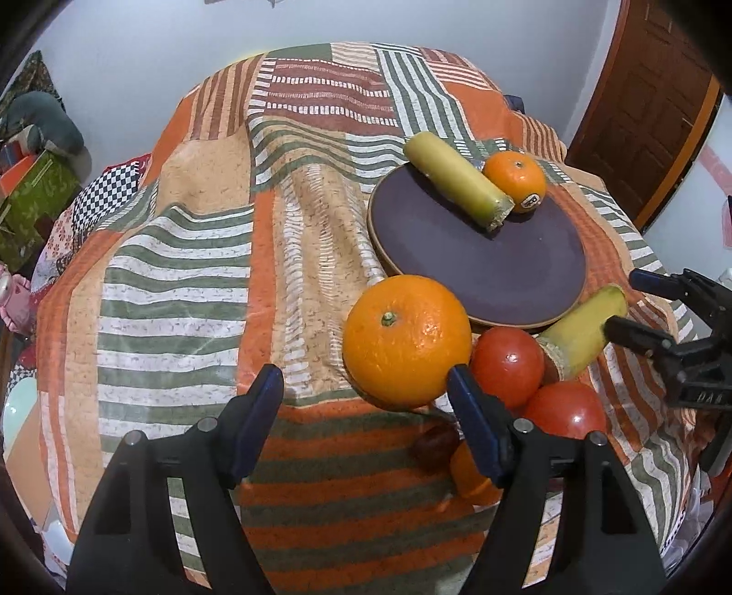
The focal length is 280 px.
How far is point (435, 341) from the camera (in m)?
0.119
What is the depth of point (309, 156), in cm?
22.1
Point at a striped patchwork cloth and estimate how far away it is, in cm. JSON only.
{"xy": [240, 256], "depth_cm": 20.2}
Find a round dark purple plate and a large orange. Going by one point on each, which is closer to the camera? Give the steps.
Round dark purple plate: at (519, 275), depth: about 19.4 cm
Large orange: at (407, 329), depth: about 12.1 cm
Comparison: 12.1 < 19.4
Closer to the camera: large orange
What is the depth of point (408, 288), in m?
0.132
